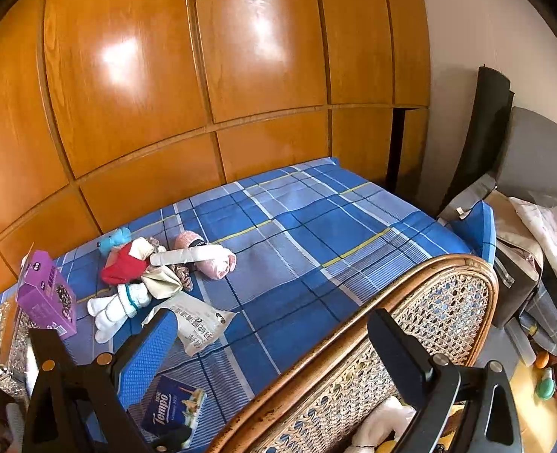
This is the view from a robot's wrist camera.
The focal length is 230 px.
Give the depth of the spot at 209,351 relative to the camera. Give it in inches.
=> 9.8 inches
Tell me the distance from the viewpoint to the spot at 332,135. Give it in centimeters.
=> 71.1 centimeters
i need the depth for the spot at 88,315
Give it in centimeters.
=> 28.4 centimeters
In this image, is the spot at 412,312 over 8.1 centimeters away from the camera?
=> yes
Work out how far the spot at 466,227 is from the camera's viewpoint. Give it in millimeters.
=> 411 millimeters
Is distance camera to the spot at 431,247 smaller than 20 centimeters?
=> no
